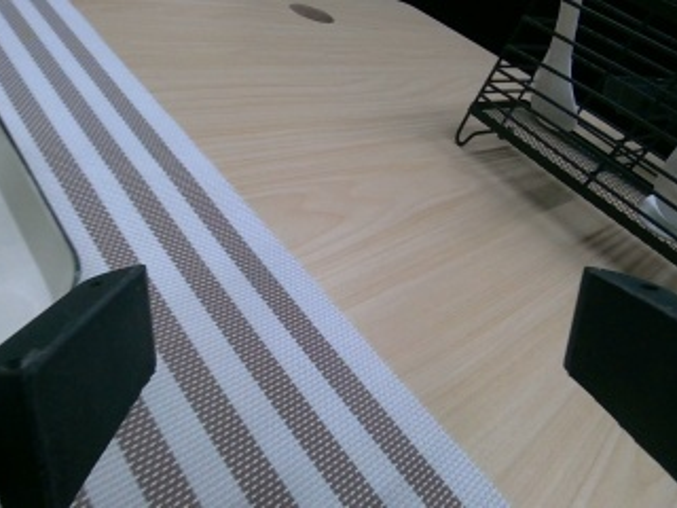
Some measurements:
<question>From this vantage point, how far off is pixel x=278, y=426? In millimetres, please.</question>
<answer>145 millimetres</answer>
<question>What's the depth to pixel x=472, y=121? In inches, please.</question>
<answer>15.8 inches</answer>
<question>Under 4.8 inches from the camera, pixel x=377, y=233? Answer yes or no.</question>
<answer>No</answer>
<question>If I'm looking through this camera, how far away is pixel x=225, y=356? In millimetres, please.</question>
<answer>157 millimetres</answer>
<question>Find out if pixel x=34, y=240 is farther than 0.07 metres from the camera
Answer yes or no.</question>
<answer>Yes</answer>
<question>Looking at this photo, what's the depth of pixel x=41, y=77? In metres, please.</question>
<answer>0.241 metres</answer>
